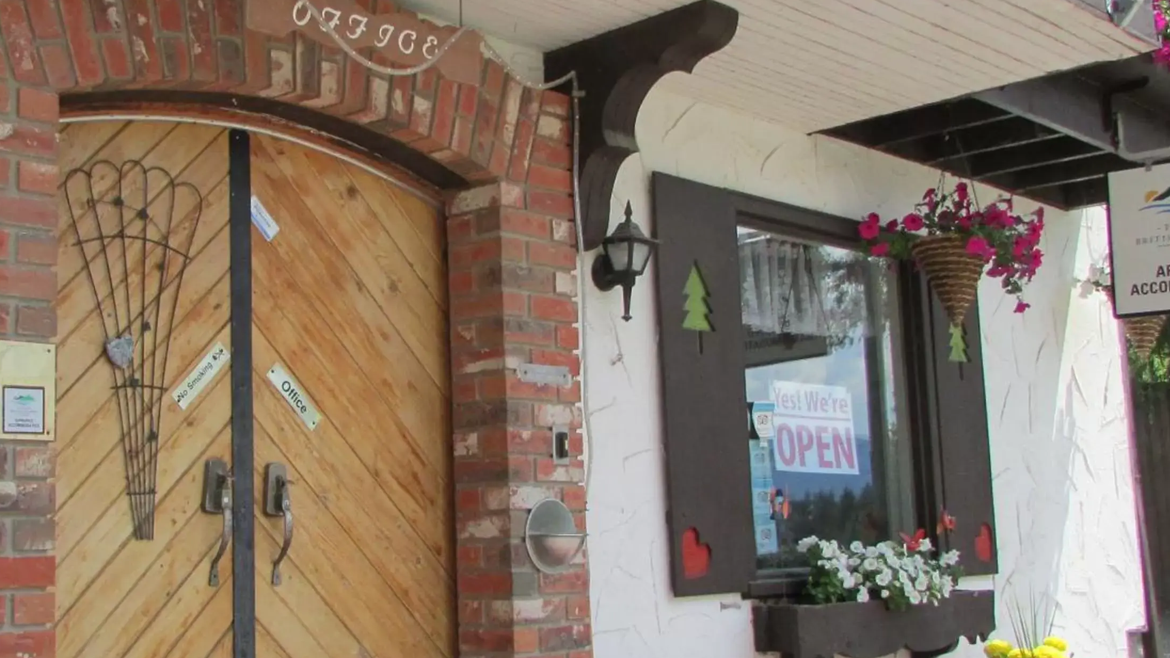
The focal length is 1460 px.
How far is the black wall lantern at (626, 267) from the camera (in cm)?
469.5
